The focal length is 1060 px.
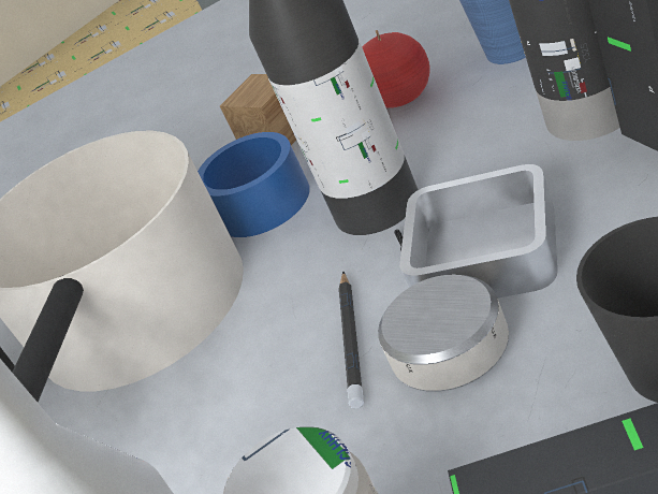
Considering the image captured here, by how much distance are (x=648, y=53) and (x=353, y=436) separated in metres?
0.342

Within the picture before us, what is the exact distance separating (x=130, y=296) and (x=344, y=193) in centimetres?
18.9

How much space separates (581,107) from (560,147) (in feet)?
0.130

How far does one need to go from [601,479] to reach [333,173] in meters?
0.364

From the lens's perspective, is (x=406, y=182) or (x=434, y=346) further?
(x=406, y=182)

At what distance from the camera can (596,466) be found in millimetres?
567

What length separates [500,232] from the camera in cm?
80.9

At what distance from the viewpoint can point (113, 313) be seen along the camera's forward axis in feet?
2.612

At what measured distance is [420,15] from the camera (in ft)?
3.788

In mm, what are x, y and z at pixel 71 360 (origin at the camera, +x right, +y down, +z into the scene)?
(-201, 88, 826)

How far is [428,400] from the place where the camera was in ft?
2.313

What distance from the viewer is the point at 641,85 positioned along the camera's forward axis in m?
0.786

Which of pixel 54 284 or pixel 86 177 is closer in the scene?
pixel 54 284

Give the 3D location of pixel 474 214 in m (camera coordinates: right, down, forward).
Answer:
(0.115, -0.026, 0.837)

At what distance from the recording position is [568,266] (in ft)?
2.479

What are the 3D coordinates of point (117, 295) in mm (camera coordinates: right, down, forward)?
(-158, 36, 790)

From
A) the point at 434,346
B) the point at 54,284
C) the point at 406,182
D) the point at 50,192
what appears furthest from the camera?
the point at 50,192

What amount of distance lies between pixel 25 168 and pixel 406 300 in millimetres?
649

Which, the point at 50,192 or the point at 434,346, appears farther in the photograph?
the point at 50,192

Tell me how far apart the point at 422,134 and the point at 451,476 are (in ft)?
1.424

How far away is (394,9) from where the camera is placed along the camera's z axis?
119.1 cm

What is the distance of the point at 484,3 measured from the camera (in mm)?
962

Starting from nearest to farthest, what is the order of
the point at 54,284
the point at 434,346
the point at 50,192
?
the point at 434,346, the point at 54,284, the point at 50,192
